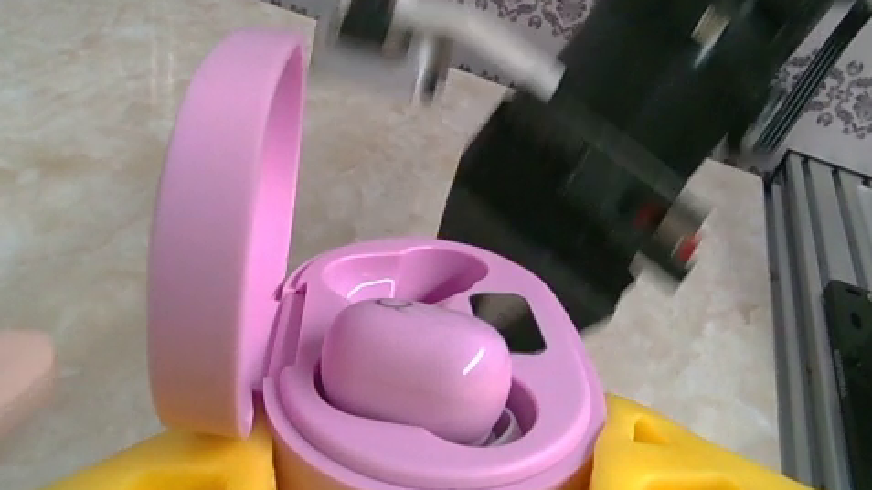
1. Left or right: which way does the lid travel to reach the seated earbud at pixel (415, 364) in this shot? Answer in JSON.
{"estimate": "right"}
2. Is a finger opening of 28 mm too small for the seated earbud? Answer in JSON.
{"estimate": false}
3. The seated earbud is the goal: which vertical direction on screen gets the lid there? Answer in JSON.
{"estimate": "down"}
